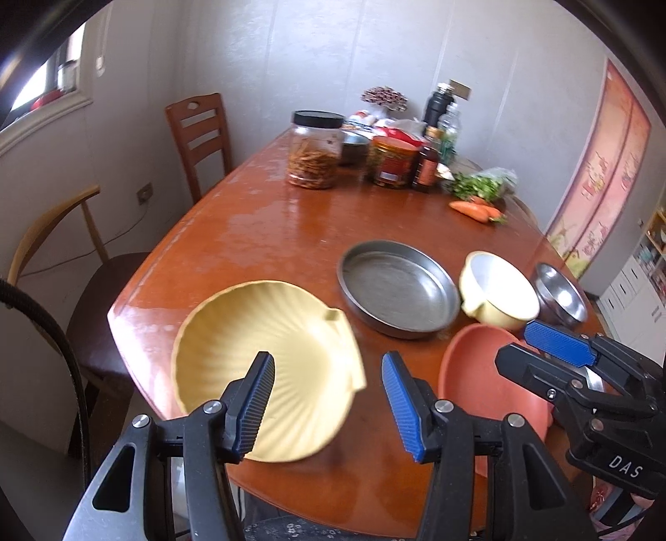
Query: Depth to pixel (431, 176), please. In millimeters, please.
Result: approximately 488mm
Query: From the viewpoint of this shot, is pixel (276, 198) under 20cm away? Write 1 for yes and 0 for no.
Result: 0
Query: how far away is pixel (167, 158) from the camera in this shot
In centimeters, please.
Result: approximately 100.2cm
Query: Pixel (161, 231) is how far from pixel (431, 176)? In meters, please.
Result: approximately 1.294m
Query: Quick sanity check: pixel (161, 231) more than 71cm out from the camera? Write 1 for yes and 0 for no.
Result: 1
